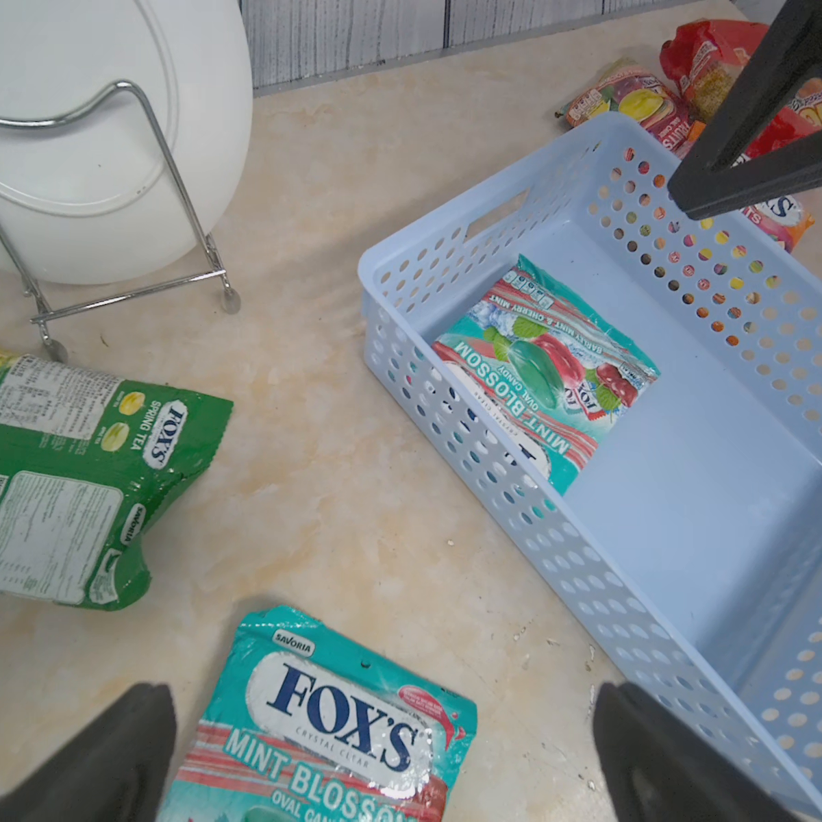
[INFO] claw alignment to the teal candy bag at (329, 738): Left by 0.020 m, down by 0.139 m
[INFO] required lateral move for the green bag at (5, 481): Left
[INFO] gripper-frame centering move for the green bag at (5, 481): Left by 0.194 m, down by 0.043 m
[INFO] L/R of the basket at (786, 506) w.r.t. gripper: Right
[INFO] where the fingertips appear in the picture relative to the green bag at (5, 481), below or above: Below
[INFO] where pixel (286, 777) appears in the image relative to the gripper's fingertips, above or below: Below
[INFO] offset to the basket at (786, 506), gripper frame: Right by 0.293 m, down by 0.099 m, forward by 0.205 m
